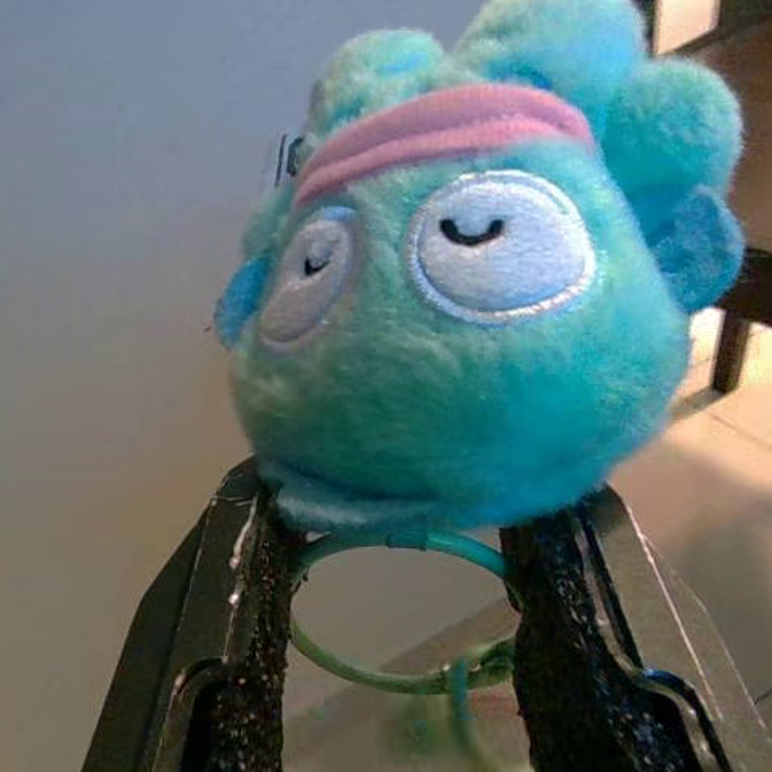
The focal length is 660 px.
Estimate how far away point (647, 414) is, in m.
0.09
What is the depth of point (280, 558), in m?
0.09
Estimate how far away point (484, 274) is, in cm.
7.5
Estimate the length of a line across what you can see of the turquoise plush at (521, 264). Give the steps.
Real span ≈ 7.4 cm
Endpoints: (239, 268), (738, 261)
Apparent span = √((738 − 239)² + (268 − 261)²) = 499 px
